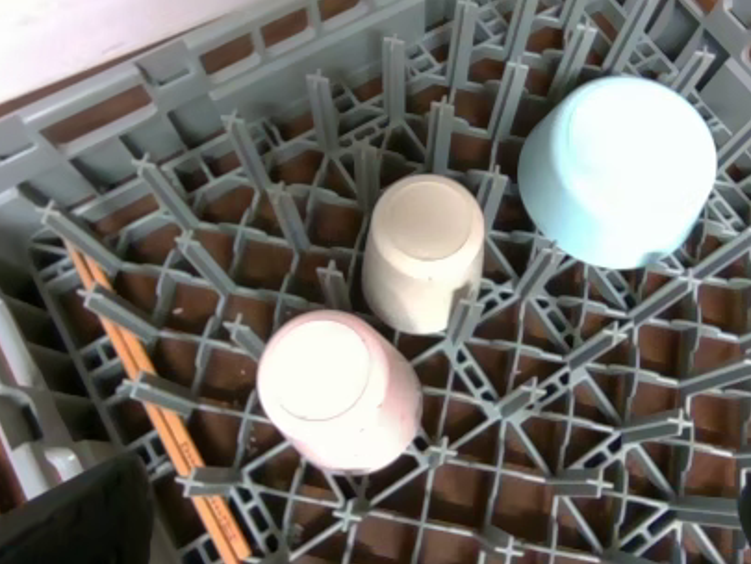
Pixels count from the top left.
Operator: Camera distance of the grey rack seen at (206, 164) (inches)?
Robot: about 16.2 inches
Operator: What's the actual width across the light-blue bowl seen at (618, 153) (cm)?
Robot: about 10.3 centimetres
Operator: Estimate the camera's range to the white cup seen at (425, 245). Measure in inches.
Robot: about 11.7 inches
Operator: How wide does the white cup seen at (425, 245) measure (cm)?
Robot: about 5.9 centimetres
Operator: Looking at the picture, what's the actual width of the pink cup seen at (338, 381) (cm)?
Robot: about 5.8 centimetres
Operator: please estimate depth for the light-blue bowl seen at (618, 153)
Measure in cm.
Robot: about 33.6 centimetres
